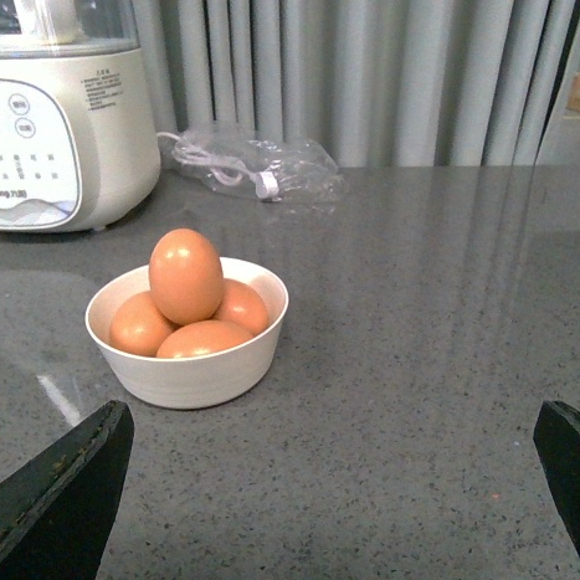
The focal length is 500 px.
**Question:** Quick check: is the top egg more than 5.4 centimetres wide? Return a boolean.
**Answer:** False

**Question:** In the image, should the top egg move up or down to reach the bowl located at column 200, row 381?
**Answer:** Down.

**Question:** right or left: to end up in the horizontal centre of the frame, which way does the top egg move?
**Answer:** Right.

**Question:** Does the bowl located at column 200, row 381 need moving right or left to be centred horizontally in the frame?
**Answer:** Right.

